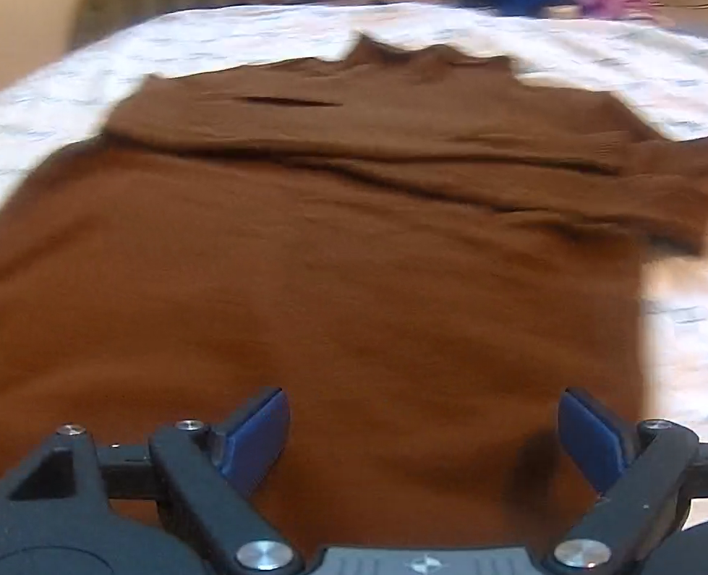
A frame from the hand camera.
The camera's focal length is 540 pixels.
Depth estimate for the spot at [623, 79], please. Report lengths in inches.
From where the picture was taken, the spot at [623, 79] is about 17.3 inches away.
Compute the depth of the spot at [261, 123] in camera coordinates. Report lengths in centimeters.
Relative to the camera, the spot at [261, 123] sits at a depth of 38.2 centimeters.
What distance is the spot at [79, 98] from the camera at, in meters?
The estimated depth of the spot at [79, 98] from the camera is 0.488 meters.
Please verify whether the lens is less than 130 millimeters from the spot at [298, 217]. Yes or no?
no
